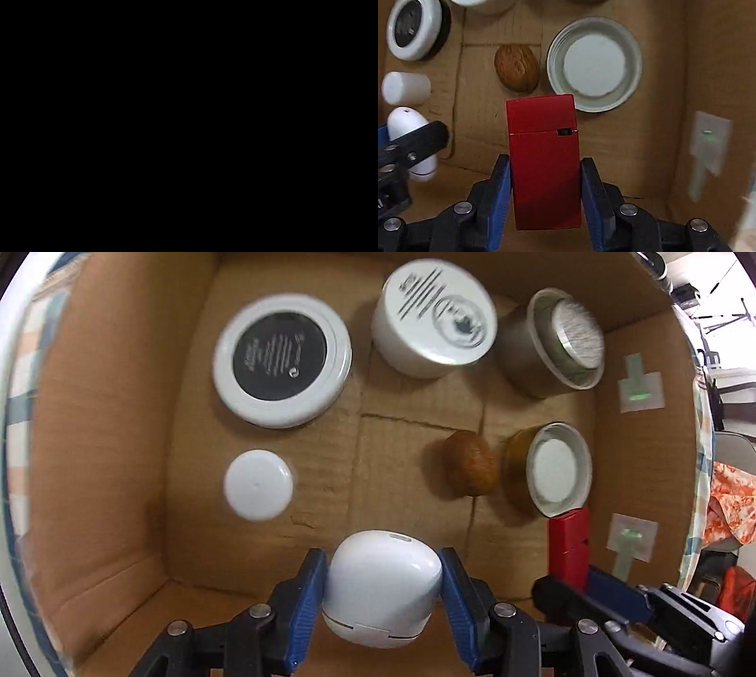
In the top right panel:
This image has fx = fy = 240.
### Would you mind estimating how wide the red rectangular case near <545, 160> is? Reply in plain English.
I'd estimate 3.4 centimeters.

